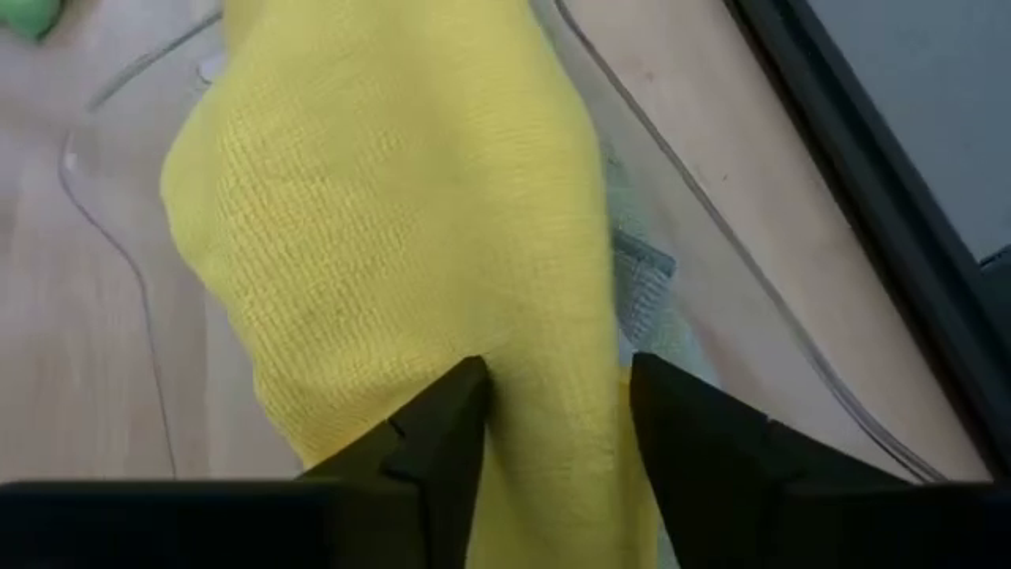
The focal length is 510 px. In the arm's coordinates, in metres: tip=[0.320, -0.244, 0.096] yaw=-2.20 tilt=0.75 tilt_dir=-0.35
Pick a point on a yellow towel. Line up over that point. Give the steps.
Yellow towel: at (384, 192)
Going straight down, the gripper lands at: (556, 375)
Error right in the picture ≈ -0.041 m
Error up in the picture ≈ 0.046 m
Picture right, in the arm's axes = (cos(yaw), sin(yaw)) = (cos(-2.20), sin(-2.20)) = (-0.589, -0.808)
Picture up, in the arm's axes = (-sin(yaw), cos(yaw)) = (0.808, -0.589)
Move = error right × picture right + error up × picture up = -0.041 × (-0.589, -0.808) + 0.046 × (0.808, -0.589) = (0.061, 0.006) m
Target = tip + move = (0.320, -0.244) + (0.061, 0.006) = (0.381, -0.238) m
Distance to move = √(0.061² + 0.006²) = 0.061 m
Lined up to begin with (within 0.02 m)? 0.061 ≥ 0.02, so no
